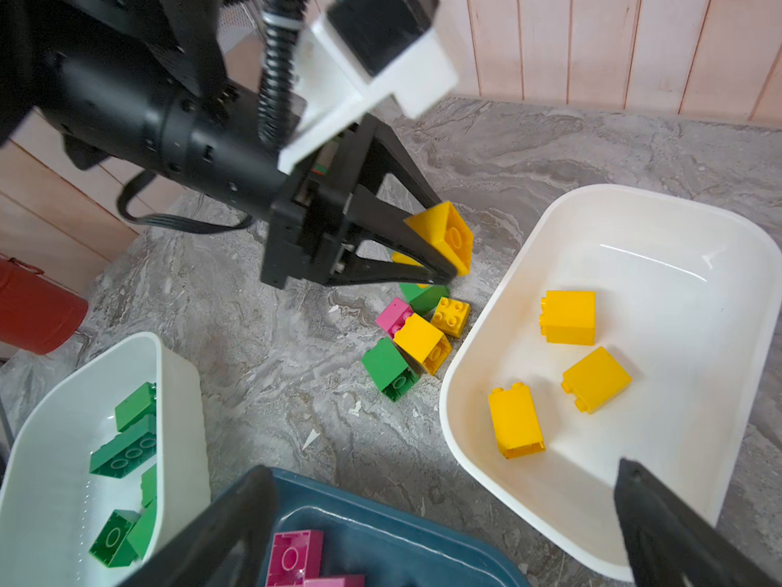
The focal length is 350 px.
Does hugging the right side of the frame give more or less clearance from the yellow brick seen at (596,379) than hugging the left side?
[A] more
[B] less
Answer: B
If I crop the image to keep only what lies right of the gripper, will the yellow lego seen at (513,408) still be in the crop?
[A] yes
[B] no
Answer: A
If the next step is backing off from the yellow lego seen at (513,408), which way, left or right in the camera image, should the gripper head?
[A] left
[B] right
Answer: A
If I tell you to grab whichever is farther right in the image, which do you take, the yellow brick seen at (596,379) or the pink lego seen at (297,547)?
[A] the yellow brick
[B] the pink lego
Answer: A
